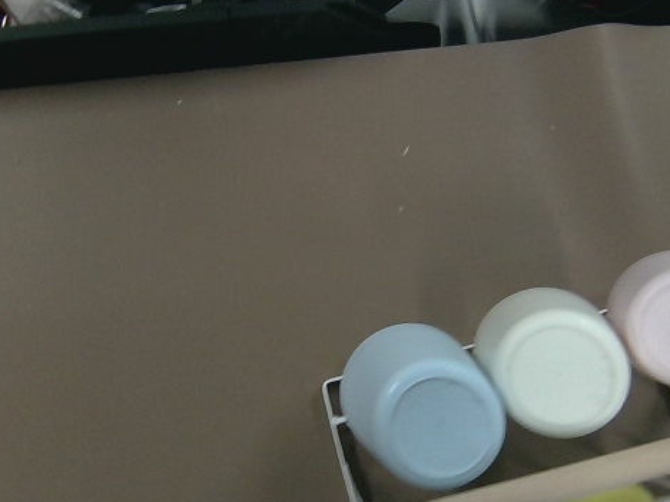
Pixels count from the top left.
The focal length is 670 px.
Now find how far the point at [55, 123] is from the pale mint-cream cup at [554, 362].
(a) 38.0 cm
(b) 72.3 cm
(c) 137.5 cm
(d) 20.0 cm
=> (a)
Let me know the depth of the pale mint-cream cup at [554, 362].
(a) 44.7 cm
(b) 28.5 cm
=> (b)
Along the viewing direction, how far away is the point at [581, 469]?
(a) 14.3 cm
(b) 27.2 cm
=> (b)
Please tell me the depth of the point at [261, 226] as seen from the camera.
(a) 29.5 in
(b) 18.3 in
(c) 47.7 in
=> (b)
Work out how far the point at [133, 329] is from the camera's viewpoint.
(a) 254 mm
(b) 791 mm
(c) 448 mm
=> (c)
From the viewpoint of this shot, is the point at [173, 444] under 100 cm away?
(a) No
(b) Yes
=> (b)
